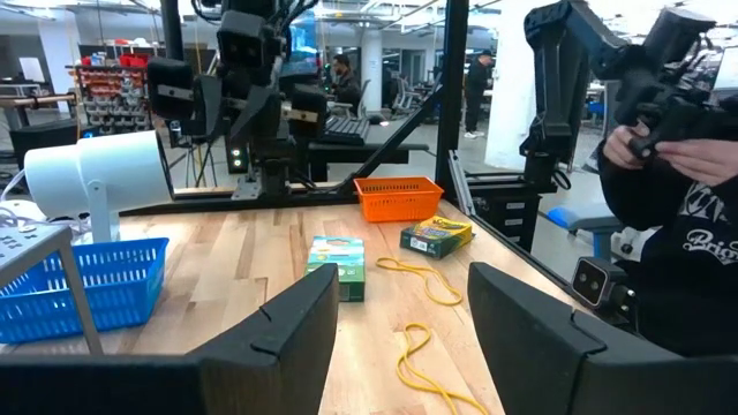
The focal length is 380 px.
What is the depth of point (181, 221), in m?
0.673
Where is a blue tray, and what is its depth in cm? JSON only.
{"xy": [121, 265], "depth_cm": 45.2}
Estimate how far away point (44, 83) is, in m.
3.764
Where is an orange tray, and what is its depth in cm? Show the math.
Position in the image: (398, 200)
Opposite edges: (359, 200), (439, 198)
Size in pixels = sqrt((439 - 359)^2 + (200 - 198)^2) = 80 px
Real size ≈ 14.9 cm
Depth = focal length * real size / size in pixels = 380 * 14.9 / 80 = 70.8 cm
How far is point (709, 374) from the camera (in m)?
0.040
